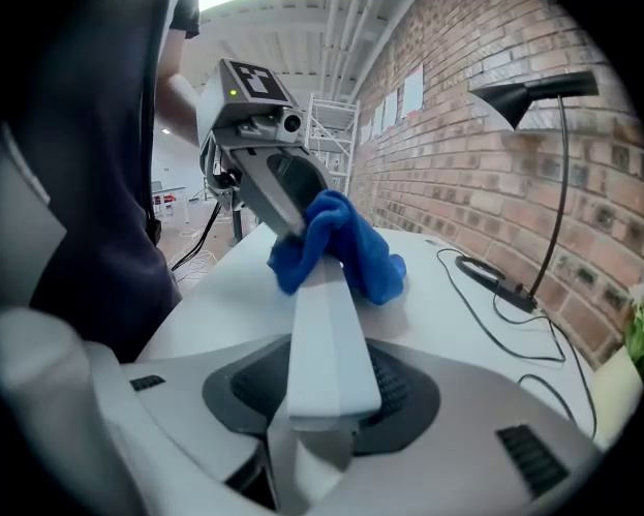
- Does the white rack seen at (x=333, y=122) lie farther from the camera than the spot at (x=182, y=283)?
1) No
2) Yes
- 2
- Checking: how far is the spot at (x=419, y=123) from my camera right now?
1) 549mm
2) 276mm
- 1
- Checking: how far is the spot at (x=460, y=206) from my camera right now?
1) 593mm
2) 399mm
3) 882mm
4) 1311mm
- 2
